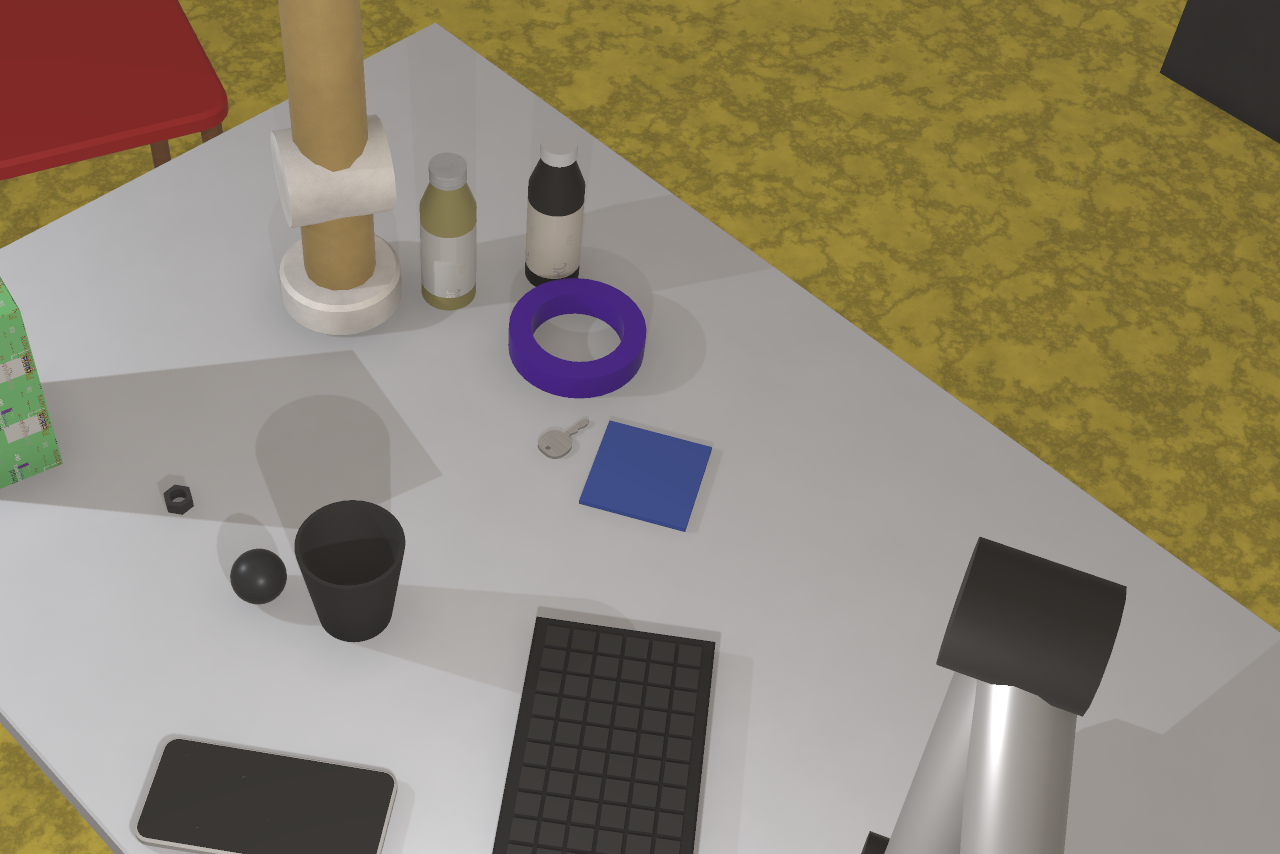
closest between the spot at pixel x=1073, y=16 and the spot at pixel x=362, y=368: spot at pixel x=362, y=368
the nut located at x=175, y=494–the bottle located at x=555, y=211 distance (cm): 37
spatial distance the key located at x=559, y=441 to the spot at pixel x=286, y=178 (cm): 29
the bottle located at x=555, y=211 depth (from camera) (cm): 141
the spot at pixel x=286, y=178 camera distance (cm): 130
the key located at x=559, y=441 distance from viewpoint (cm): 137
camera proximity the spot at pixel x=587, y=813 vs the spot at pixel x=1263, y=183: spot at pixel x=587, y=813
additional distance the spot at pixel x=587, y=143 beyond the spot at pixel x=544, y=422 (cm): 22
